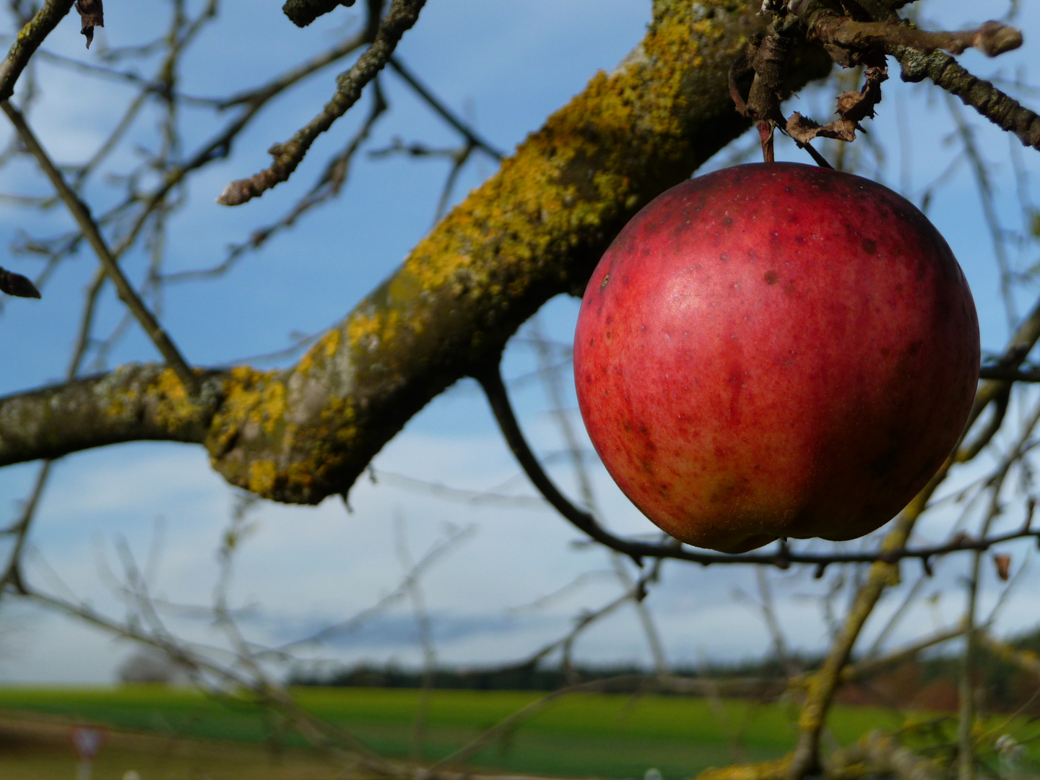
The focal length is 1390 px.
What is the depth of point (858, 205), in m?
0.27
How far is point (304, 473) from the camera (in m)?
0.36
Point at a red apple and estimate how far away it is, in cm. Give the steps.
Pixel: (774, 357)
Opposite edges: (583, 416), (971, 295)
Apparent size = √((971 - 583)² + (416 - 295)²) = 406 px
Physical size ≈ 7.7 cm
Depth = focal length · physical size / apparent size = 1390 · 7.7 / 406 = 26.4 cm
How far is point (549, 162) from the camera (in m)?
0.34
